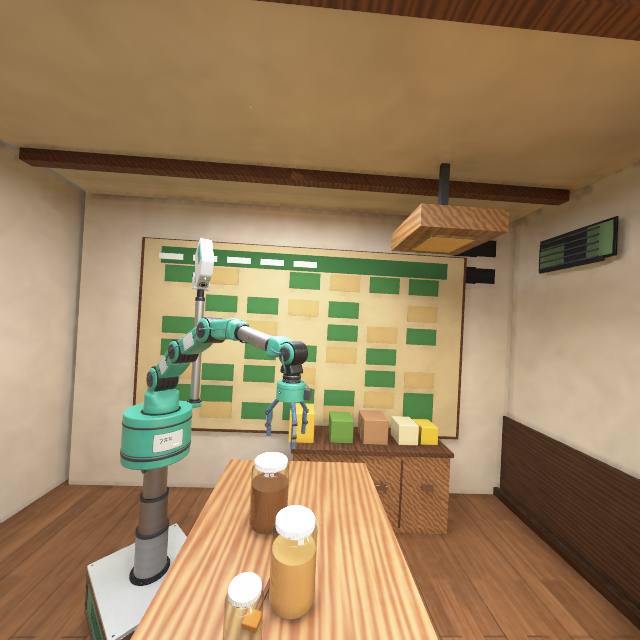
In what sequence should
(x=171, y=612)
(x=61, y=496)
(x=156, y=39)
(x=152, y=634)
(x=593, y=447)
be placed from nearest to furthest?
1. (x=152, y=634)
2. (x=171, y=612)
3. (x=156, y=39)
4. (x=593, y=447)
5. (x=61, y=496)

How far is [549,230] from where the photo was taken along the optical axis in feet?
8.519

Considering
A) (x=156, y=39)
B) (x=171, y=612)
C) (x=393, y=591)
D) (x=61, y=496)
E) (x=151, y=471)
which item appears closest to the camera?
(x=171, y=612)

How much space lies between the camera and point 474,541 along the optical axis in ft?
7.585

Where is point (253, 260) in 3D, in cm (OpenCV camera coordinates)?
(-68.4, -61.2, 285.1)

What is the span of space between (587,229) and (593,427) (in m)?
1.517

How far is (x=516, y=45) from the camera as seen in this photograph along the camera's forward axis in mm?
1152

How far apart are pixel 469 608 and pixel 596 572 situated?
3.517 feet

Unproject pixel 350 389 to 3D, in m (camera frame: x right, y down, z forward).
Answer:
(0.318, 0.725, 2.893)

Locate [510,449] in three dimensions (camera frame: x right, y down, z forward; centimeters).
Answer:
(197.3, 134.2, 287.1)

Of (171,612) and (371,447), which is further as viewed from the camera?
(371,447)

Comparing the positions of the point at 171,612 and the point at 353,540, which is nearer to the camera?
the point at 171,612

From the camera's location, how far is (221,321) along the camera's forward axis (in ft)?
3.797

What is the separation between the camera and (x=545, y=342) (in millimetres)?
2577

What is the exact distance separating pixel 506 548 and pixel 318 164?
3.401m

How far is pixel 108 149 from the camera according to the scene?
204.1cm

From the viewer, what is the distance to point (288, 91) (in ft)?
4.732

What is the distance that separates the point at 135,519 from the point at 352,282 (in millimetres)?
2882

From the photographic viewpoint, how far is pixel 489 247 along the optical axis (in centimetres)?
299.5

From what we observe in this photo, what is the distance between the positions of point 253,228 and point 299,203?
0.542m

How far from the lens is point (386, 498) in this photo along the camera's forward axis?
92.67 inches

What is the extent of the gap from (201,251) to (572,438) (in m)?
3.154

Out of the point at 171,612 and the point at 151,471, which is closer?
the point at 171,612
